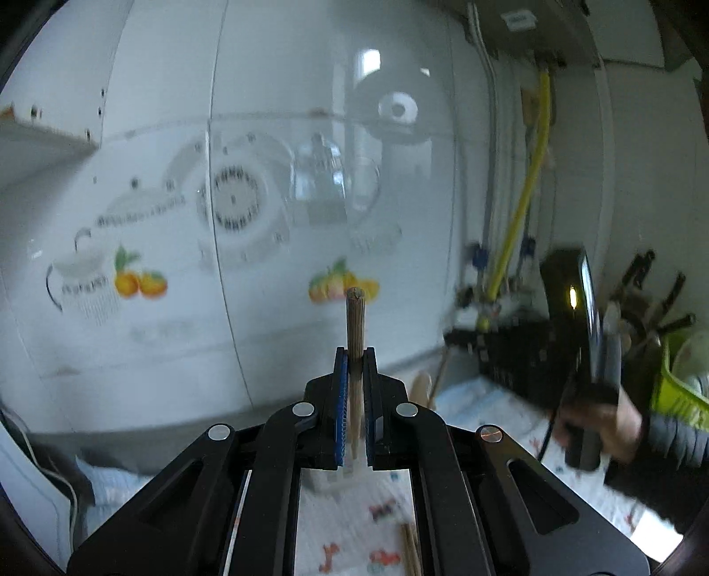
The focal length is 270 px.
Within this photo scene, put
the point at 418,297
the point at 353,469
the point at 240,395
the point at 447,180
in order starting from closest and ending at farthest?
the point at 353,469 → the point at 240,395 → the point at 447,180 → the point at 418,297

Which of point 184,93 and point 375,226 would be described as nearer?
point 184,93

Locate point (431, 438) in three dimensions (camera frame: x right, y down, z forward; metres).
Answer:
(0.021, 0.043, 0.067)

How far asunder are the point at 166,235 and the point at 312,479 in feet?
1.101

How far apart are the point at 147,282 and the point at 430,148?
38.7 cm

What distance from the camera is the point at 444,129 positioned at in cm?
33.5

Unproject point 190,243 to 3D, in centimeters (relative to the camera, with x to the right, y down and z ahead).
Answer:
(-16.8, -4.3, 23.8)

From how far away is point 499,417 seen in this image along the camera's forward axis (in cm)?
43.2

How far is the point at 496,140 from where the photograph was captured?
0.392m

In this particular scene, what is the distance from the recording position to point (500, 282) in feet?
1.655

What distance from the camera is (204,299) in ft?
0.862

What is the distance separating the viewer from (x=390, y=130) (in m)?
0.299

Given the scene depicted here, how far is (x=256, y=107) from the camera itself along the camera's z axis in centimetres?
22.1

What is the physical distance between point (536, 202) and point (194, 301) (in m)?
0.677

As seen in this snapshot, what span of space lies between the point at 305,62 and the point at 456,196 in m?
0.286

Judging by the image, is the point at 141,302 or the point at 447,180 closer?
the point at 141,302

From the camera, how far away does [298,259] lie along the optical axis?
0.990 feet
